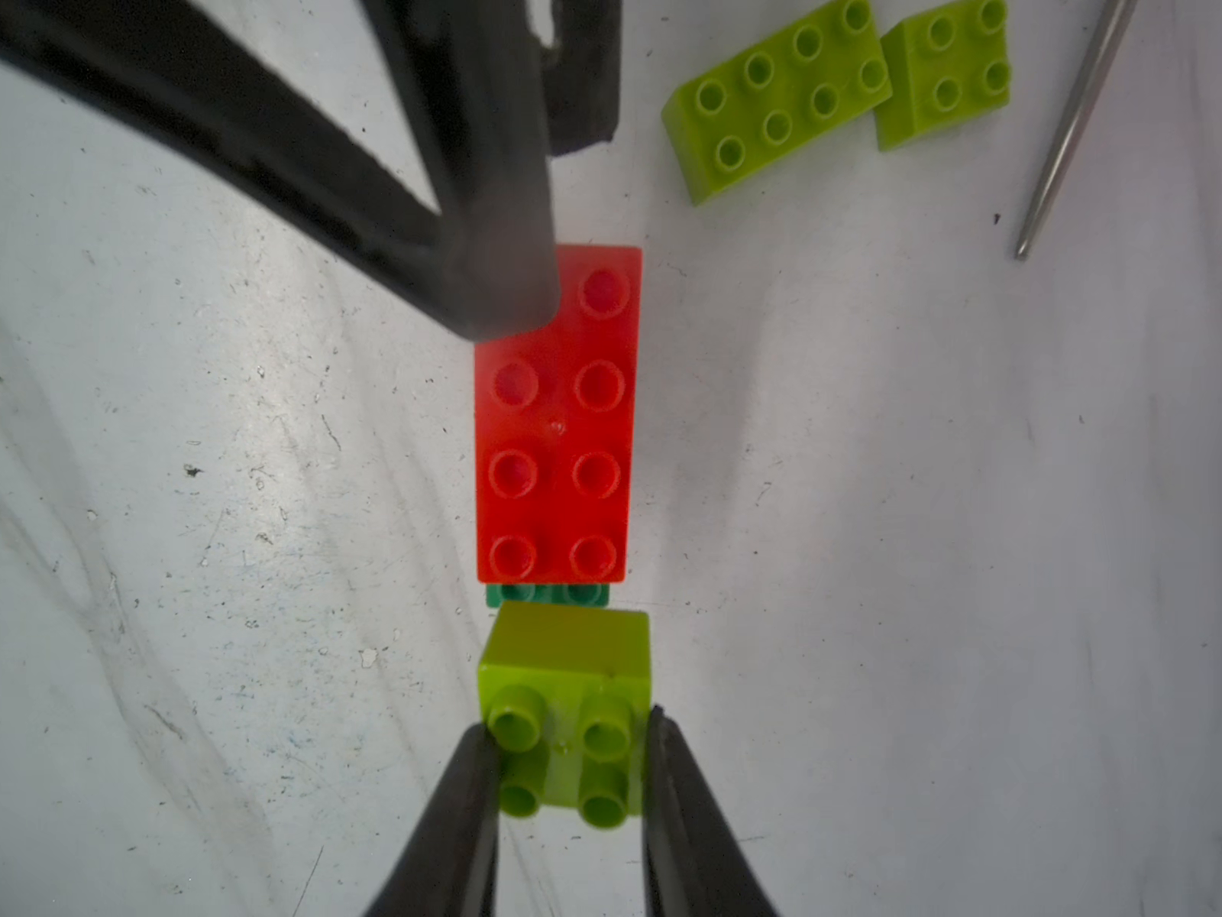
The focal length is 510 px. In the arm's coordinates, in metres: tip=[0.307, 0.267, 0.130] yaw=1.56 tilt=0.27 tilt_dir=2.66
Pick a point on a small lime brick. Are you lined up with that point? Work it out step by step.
Small lime brick: pixel (566, 656)
Spot straight below the gripper: (572, 751)
Gap right in the image ≈ -0.001 m
Gap up in the image ≈ 0.017 m
Image right, in the arm's axes = (cos(yaw), sin(yaw)) = (cos(1.56), sin(1.56)) = (0.011, 1.000)
Image up, in the arm's axes = (-sin(yaw), cos(yaw)) = (-1.000, 0.011)
Move = gap right * image right + gap up * image up = -0.001 * (0.011, 1.000) + 0.017 * (-1.000, 0.011) = (-0.017, -0.001) m
New position = tip + move = (0.307, 0.267) + (-0.017, -0.001) = (0.290, 0.266) m
Length of the move = sqrt((-0.017)^2 + (-0.001)^2) = 0.017 m
Lined up (within 0.02 m)? 0.017 < 0.02, so yes
